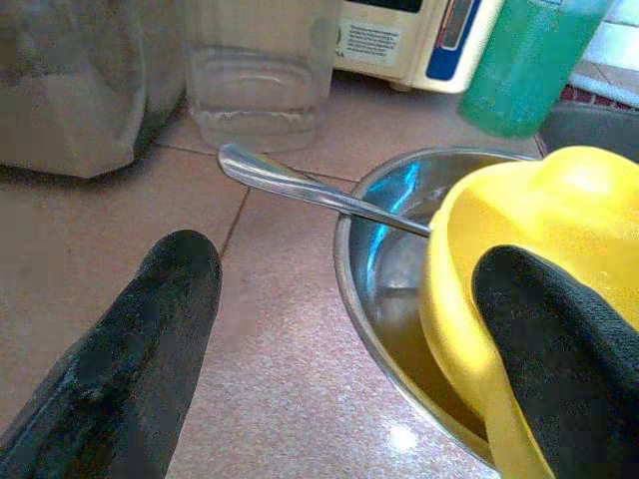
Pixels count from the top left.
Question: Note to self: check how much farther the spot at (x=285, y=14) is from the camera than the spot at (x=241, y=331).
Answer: 50 mm

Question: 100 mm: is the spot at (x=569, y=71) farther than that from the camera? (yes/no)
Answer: yes

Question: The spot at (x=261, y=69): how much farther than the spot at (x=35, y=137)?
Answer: 51 mm

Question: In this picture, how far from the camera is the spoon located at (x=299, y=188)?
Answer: 151 mm

